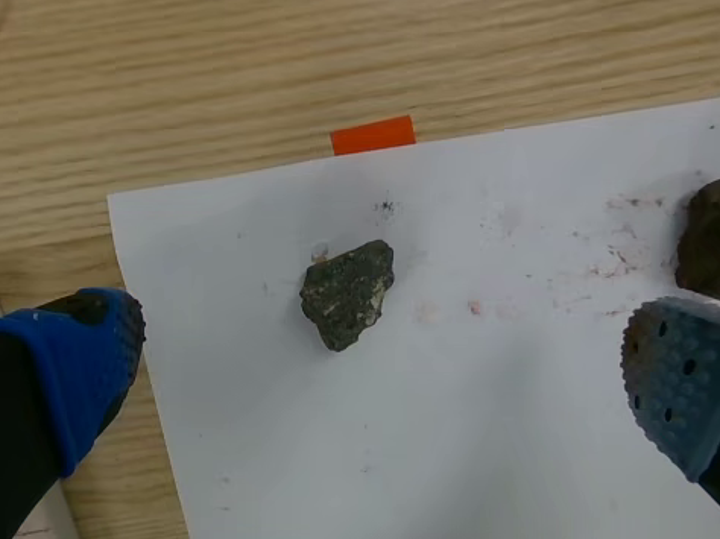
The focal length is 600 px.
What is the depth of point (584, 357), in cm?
16.3
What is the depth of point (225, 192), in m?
0.151
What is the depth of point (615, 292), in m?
0.158
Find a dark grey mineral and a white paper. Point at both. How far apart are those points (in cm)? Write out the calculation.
Dark grey mineral: pixel (345, 287), depth ≈ 14.0 cm
White paper: pixel (442, 492), depth ≈ 17.4 cm
Gap across the image ≈ 6.6 cm
Depth gap = 17.4 − 14.0 = 3.4 cm
Distance = √(gap across the image² + depth gap²) = √(6.6² + 3.4²) = 7.4 cm
